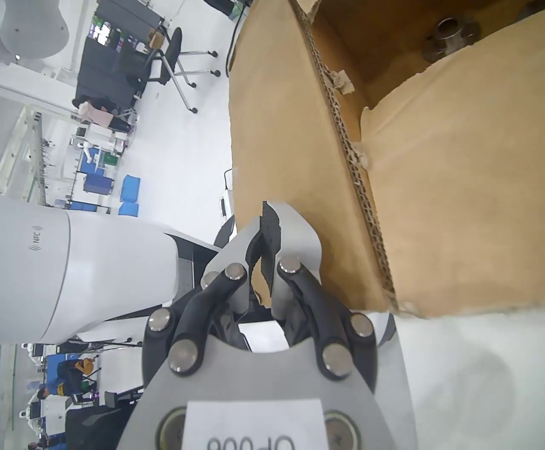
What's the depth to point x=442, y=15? 7.2 in
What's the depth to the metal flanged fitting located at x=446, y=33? 7.1 in
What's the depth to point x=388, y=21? 7.9 in
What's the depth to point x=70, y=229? 11.7 in
